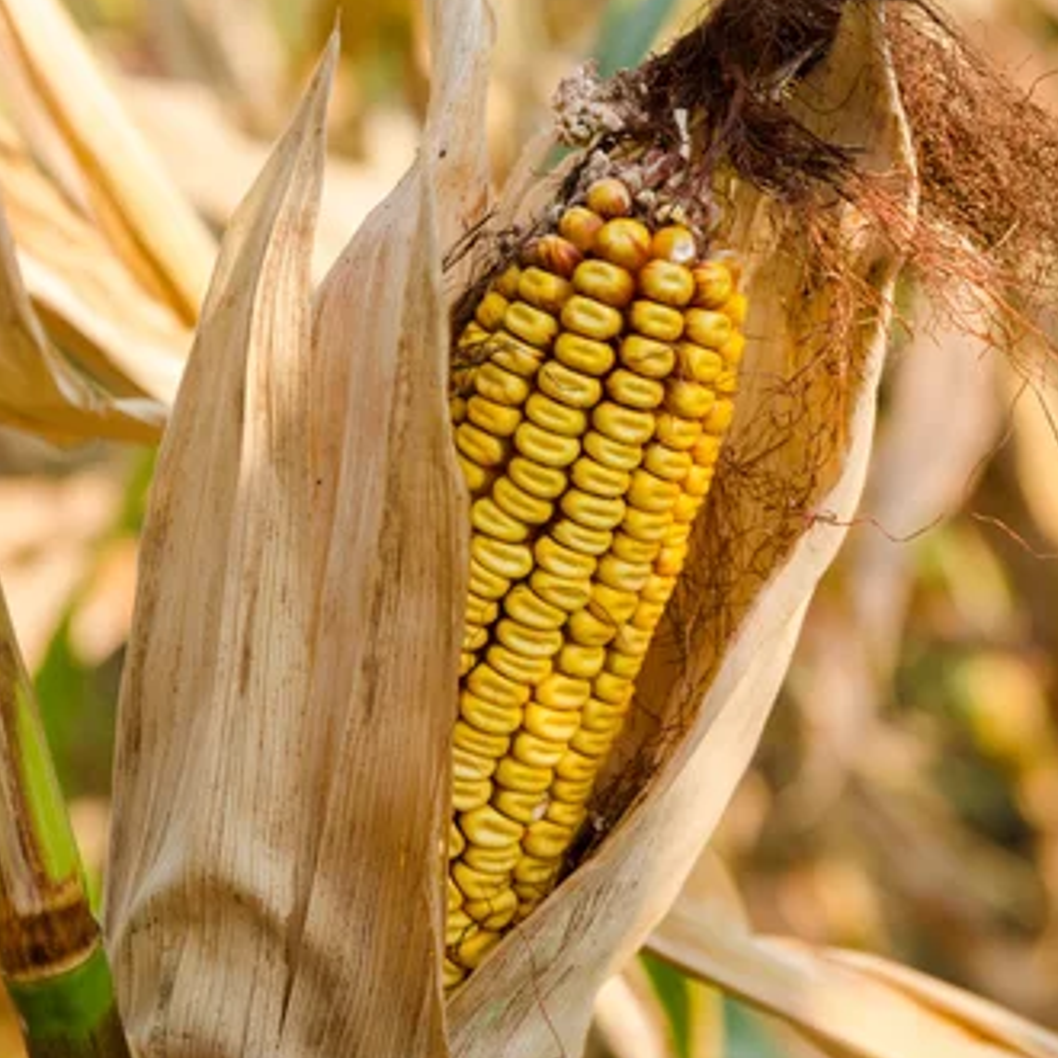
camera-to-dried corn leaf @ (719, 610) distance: 45.3 cm
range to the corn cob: 41.9 cm
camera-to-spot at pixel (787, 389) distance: 44.5 cm
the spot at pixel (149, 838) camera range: 43.5 cm
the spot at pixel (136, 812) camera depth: 43.7 cm
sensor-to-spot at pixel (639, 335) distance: 41.1 cm
